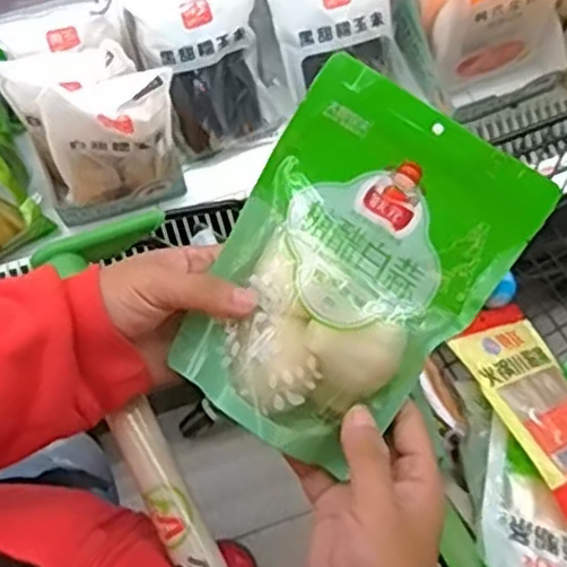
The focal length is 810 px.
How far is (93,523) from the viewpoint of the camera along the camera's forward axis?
1.502ft

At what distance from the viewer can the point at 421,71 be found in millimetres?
1018

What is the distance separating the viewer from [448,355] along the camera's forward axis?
0.989m

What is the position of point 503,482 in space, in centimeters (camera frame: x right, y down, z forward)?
(23.0, 20.3, 90.3)

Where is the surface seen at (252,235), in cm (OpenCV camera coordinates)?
(-1.9, -2.9, 47.2)

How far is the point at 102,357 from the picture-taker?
0.451 m

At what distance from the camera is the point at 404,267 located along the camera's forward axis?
466mm

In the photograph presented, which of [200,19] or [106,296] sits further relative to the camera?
[200,19]

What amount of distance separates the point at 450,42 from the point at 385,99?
55.9 centimetres

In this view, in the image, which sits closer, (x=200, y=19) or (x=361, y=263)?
(x=361, y=263)

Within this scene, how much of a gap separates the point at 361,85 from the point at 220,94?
1.790 feet

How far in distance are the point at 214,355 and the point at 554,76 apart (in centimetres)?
74.2

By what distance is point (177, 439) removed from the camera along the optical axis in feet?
4.483

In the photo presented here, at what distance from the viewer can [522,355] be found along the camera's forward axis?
3.166 ft

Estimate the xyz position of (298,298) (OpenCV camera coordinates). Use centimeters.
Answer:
(0.8, 0.7, 44.9)

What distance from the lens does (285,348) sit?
1.468 ft

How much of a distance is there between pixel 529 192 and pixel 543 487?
529 millimetres

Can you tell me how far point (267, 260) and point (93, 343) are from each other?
106mm

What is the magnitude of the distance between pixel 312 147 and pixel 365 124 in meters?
0.033

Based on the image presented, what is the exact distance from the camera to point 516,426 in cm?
91.5
